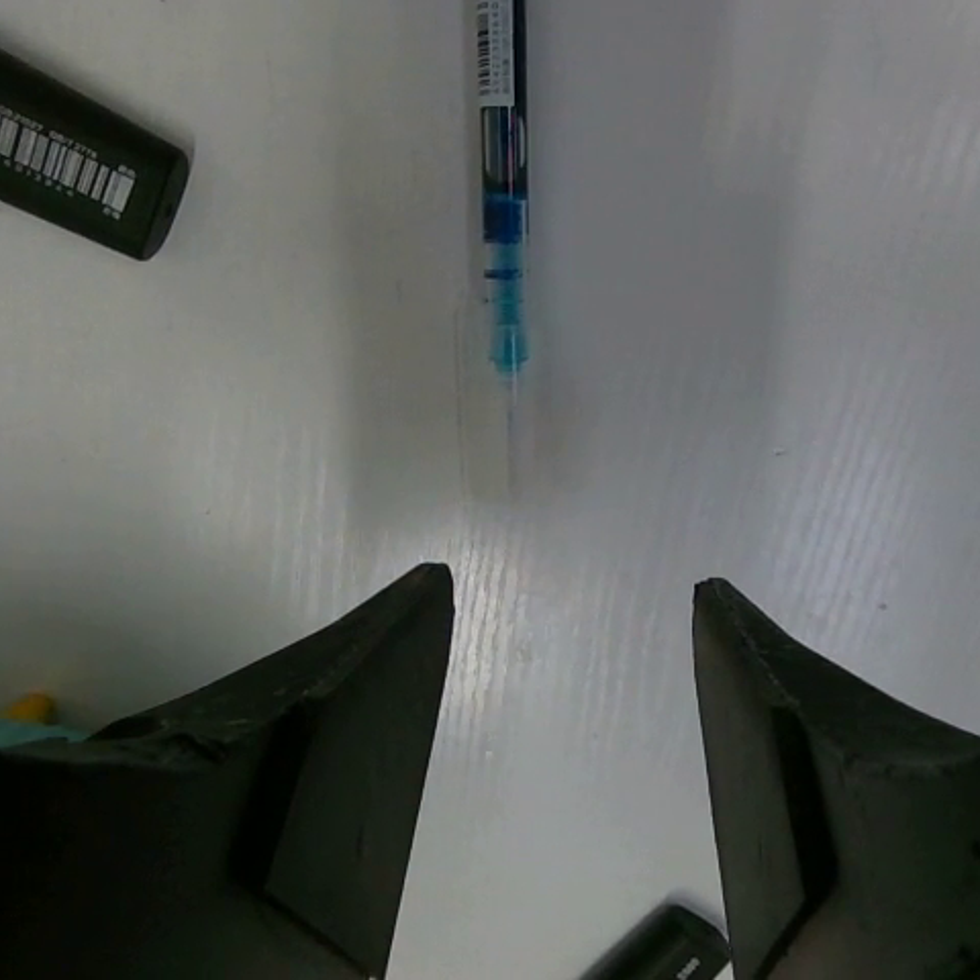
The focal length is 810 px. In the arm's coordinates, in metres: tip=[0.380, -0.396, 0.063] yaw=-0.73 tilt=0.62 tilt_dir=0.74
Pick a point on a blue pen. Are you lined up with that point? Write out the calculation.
Blue pen: at (503, 31)
Going straight down, the gripper lands at: (562, 515)
Offset right in the picture ≈ -0.011 m
Offset up in the picture ≈ 0.103 m
Picture right, in the arm's axes = (cos(yaw), sin(yaw)) = (cos(-0.73), sin(-0.73)) = (0.745, -0.667)
Picture up, in the arm's axes = (-sin(yaw), cos(yaw)) = (0.667, 0.745)
Move = offset right × picture right + offset up × picture up = -0.011 × (0.745, -0.667) + 0.103 × (0.667, 0.745) = (0.061, 0.084) m
Target = tip + move = (0.380, -0.396) + (0.061, 0.084) = (0.441, -0.312) m
Distance to move = √(0.061² + 0.084²) = 0.104 m
Lined up (within 0.02 m)? 0.104 ≥ 0.02, so no
